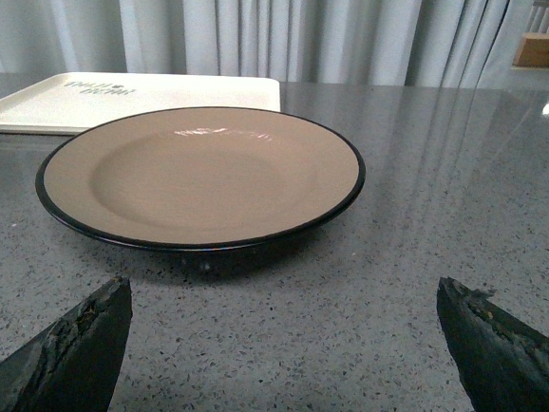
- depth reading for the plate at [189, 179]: 30.8 cm.
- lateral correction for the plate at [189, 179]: Left.
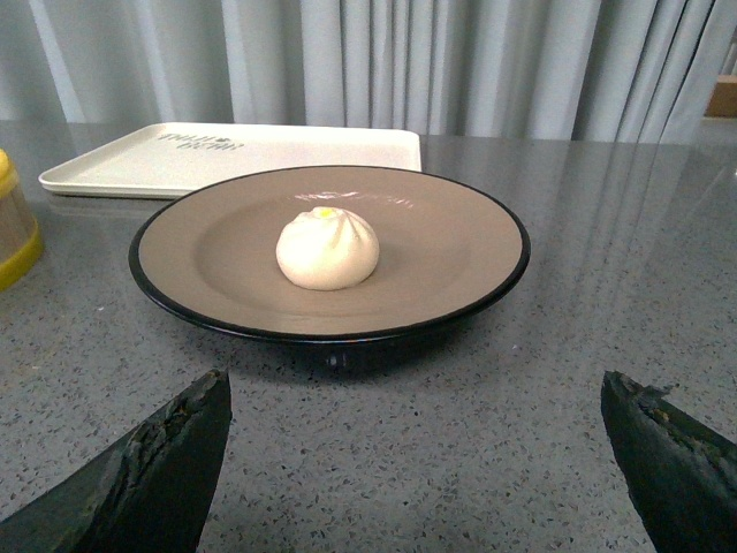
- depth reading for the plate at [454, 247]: 28.8 cm.
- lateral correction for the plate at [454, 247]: Right.
